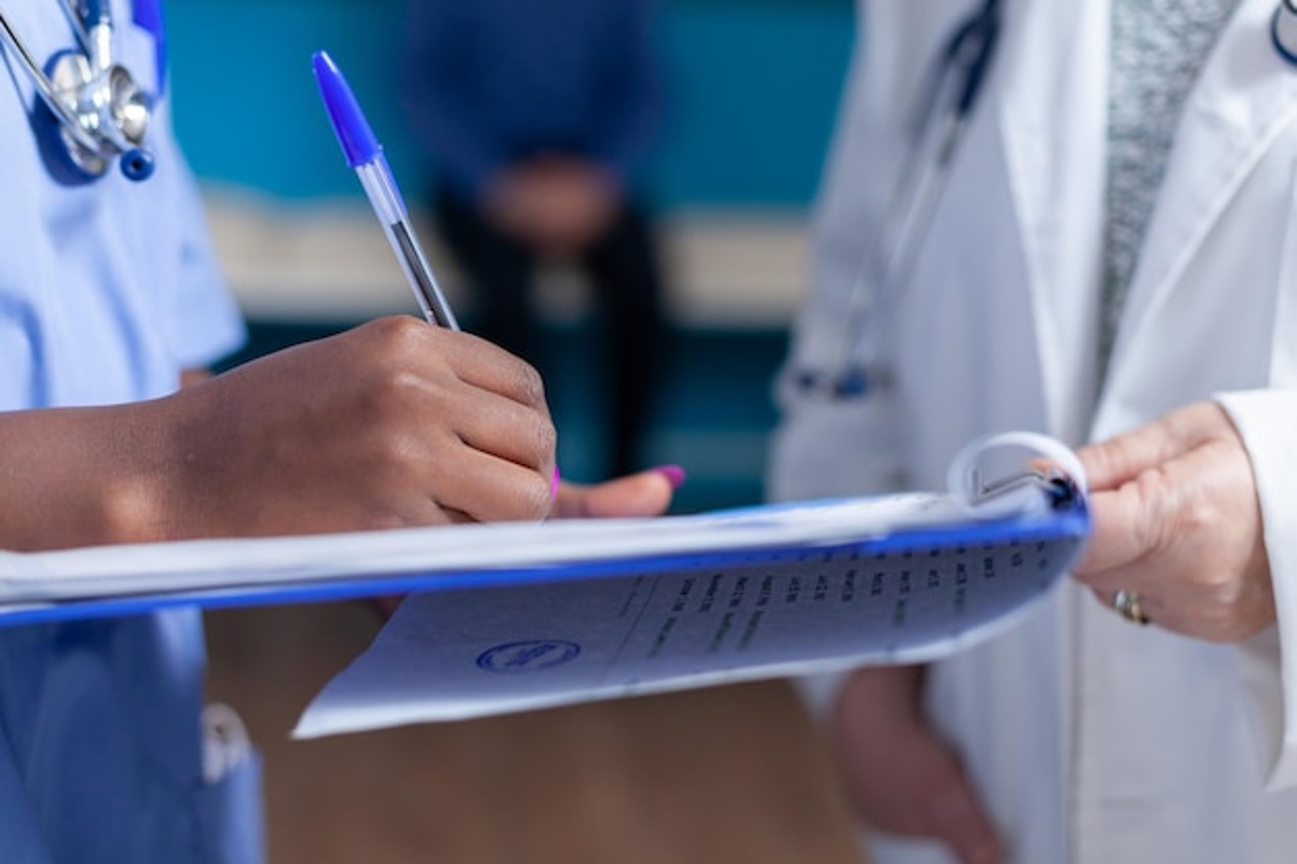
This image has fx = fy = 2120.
For this image, determine the depth of the stethoscope chest piece near [98, 117].
(A) 111.6 cm
(B) 71.5 cm
(C) 45.8 cm
(D) 174.3 cm
Answer:
(B) 71.5 cm
